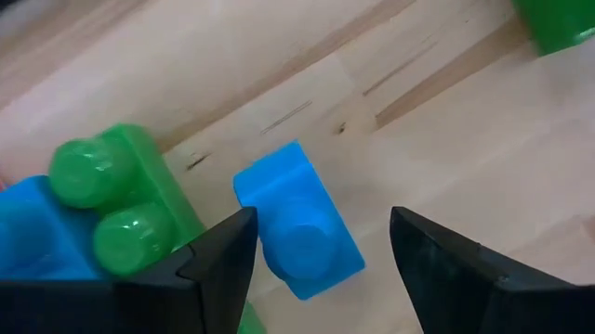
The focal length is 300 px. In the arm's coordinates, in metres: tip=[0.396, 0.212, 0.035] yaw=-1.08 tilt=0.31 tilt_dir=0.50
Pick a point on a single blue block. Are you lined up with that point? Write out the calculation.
Single blue block: at (299, 225)
Where the gripper would land: (327, 222)
Error right in the image ≈ -0.009 m
Error up in the image ≈ 0.002 m
Image right, in the arm's axes = (cos(yaw), sin(yaw)) = (cos(-1.08), sin(-1.08)) = (0.471, -0.882)
Image up, in the arm's axes = (-sin(yaw), cos(yaw)) = (0.882, 0.471)
Move = error right × image right + error up × image up = -0.009 × (0.471, -0.882) + 0.002 × (0.882, 0.471) = (-0.002, 0.009) m
Target = tip + move = (0.396, 0.212) + (-0.002, 0.009) = (0.394, 0.221) m
Distance to move = √((-0.002)² + 0.009²) = 0.009 m
Lined up (within 0.02 m)? 0.009 < 0.02, so yes
